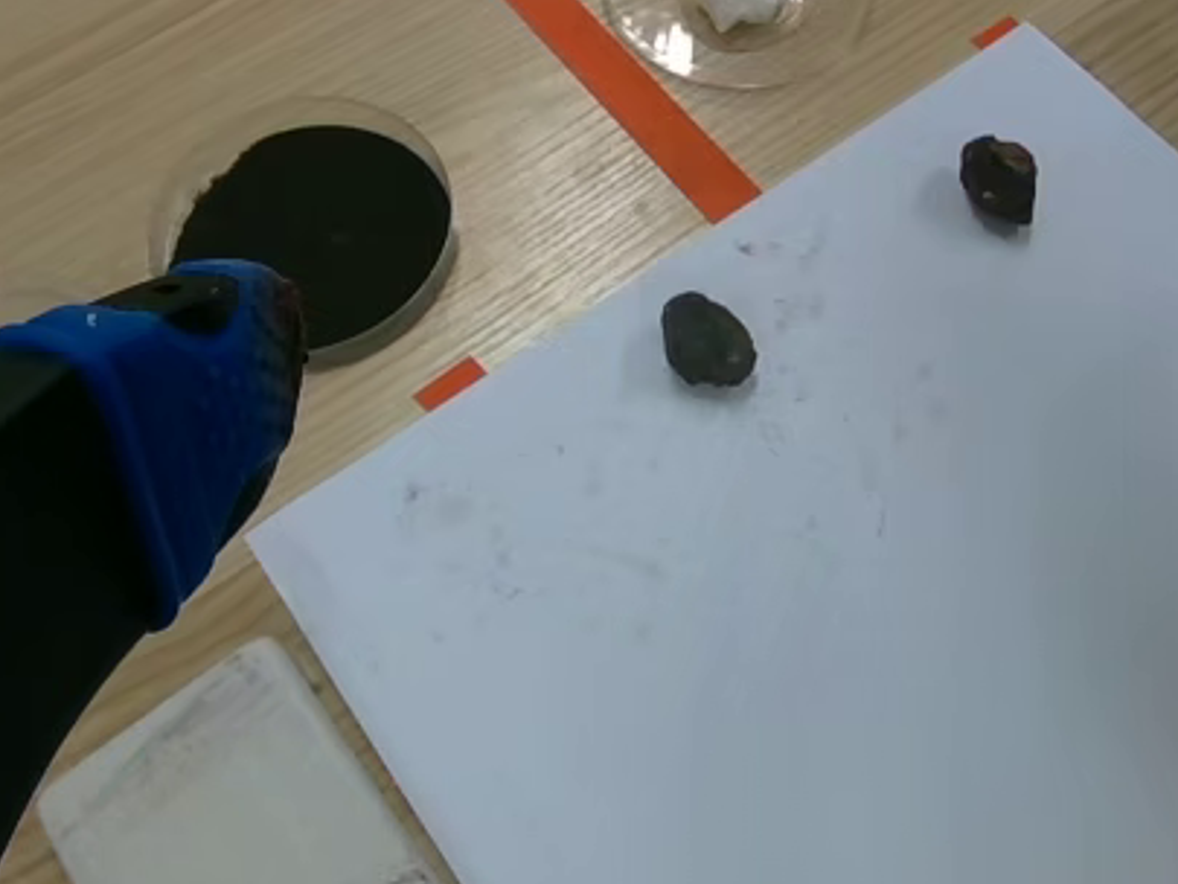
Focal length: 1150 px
Verify: width of the dark stone at (705, 341) > 40 mm? Answer yes or no.
No
What depth would a depth sensor at the camera report for the dark stone at (705, 341)?
315 mm
Tell me the distance between the camera and the white paper sheet at (874, 676).
288 mm
